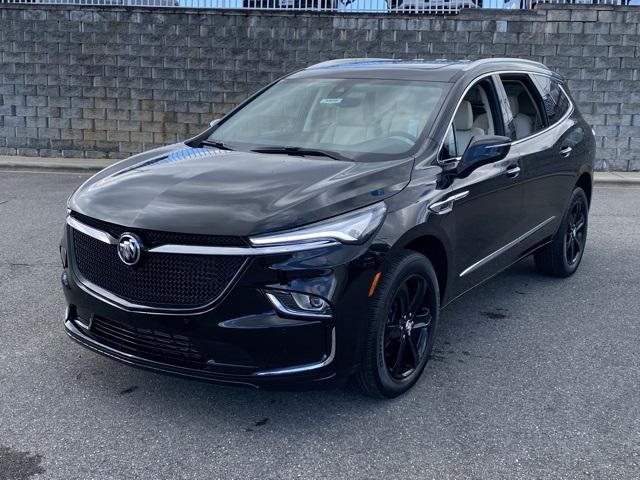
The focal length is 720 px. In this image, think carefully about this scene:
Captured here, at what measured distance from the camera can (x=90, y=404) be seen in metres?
3.68

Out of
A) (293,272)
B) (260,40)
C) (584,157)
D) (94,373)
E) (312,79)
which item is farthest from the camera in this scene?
(260,40)

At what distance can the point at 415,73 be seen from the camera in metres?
4.68

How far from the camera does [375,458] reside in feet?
10.5

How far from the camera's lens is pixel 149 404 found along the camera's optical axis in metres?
3.68

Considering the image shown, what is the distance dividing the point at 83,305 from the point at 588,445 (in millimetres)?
2537

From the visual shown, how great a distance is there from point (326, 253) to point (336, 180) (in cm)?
50

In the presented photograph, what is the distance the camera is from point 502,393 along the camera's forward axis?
3.89 meters

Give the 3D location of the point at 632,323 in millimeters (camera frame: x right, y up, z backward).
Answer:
(2199, -588, -5062)

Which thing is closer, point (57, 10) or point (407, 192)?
point (407, 192)

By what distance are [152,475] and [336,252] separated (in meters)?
1.23

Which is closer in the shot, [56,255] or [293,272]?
[293,272]

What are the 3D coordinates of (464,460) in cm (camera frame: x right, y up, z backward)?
(64, -98, -320)

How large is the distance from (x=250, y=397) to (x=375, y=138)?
1651mm

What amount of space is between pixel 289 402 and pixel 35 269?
335 cm

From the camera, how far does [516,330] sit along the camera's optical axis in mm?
4887

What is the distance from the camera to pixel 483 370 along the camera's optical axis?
13.8 ft

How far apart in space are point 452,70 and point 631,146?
9.49 meters

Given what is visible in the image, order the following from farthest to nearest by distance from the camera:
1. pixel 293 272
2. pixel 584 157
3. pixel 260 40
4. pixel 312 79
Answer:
pixel 260 40 > pixel 584 157 > pixel 312 79 > pixel 293 272

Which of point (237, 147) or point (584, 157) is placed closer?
point (237, 147)

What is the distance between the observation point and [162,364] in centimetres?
334

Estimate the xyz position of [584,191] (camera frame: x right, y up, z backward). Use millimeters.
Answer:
(2374, 435, -6457)

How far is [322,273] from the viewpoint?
3.17 meters
